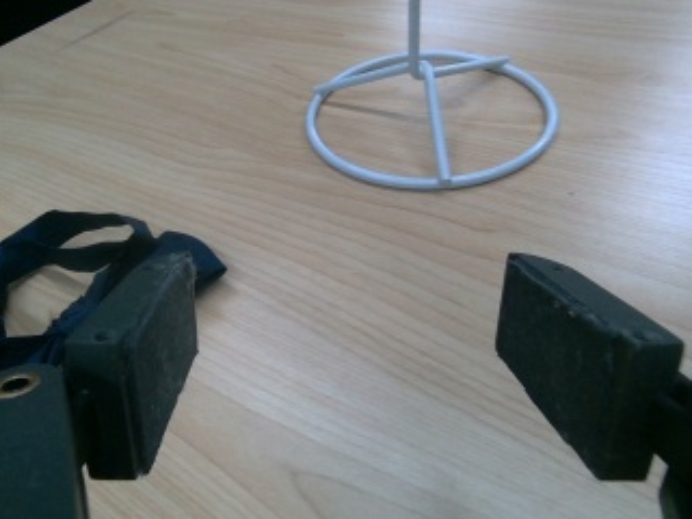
Is the camera closer to the point at [182, 461] than to the point at [96, 22]? (Y/N)
Y

